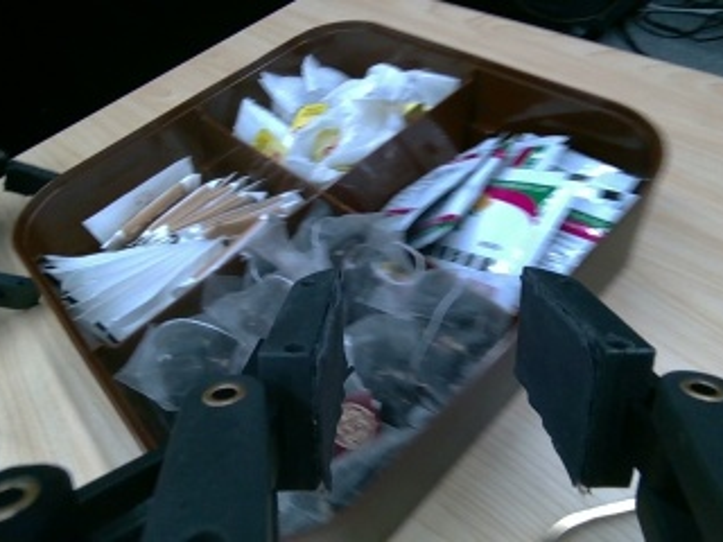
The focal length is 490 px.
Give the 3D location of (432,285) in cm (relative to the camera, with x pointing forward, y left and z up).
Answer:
(19.8, -2.9, -0.6)

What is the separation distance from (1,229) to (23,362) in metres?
0.14

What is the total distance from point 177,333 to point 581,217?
0.600ft

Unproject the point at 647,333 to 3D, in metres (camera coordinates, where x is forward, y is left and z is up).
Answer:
(0.225, -0.136, -0.030)

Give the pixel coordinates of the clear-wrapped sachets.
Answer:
[410,328]

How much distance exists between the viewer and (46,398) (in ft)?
0.89

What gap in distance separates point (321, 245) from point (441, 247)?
0.06m

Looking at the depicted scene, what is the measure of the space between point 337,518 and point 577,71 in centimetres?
35.6

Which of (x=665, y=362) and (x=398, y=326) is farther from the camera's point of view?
(x=665, y=362)

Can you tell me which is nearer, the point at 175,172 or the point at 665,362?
the point at 665,362

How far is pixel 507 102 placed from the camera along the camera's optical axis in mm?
281

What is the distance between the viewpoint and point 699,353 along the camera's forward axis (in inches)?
8.41

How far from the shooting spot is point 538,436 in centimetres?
20.6

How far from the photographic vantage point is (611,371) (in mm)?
68

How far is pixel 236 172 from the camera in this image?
307 mm

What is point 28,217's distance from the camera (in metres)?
0.27

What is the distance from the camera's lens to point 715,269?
0.24 m

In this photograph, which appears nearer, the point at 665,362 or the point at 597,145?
the point at 665,362
